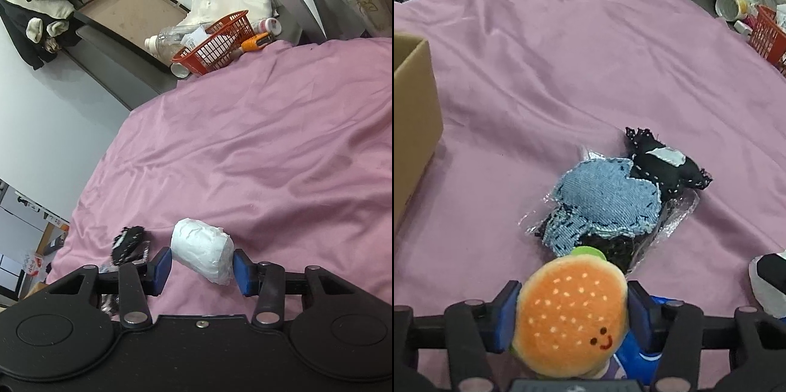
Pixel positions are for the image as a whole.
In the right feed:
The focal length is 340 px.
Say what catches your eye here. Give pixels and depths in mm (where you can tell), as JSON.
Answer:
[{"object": "purple bedsheet", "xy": [579, 65], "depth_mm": 308}, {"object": "burger plush", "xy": [572, 329], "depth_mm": 112}, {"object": "blue tissue pack", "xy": [635, 358]}, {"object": "black stitched toy", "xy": [665, 164], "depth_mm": 211}]

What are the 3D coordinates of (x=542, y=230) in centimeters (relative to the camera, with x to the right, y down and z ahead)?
(-2.8, 2.0, 19.6)

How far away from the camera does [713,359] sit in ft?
0.59

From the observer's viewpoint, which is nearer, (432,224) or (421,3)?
(432,224)

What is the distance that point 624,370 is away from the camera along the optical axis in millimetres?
152

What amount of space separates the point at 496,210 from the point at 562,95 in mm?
123

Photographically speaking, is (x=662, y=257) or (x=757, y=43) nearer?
(x=662, y=257)

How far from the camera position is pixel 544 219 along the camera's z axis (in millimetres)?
202

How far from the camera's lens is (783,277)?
16.3cm

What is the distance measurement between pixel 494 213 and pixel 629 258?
89 mm

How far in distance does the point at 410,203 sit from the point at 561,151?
11.0 centimetres

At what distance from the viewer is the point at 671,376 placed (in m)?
0.06

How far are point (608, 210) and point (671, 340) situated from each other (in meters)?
0.10

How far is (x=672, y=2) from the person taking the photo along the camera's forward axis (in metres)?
0.45

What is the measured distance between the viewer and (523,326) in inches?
4.49

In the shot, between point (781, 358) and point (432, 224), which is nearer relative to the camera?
point (781, 358)

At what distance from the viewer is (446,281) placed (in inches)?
6.90

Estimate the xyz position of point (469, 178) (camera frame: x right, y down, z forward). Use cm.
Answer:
(-8.2, -1.2, 21.8)
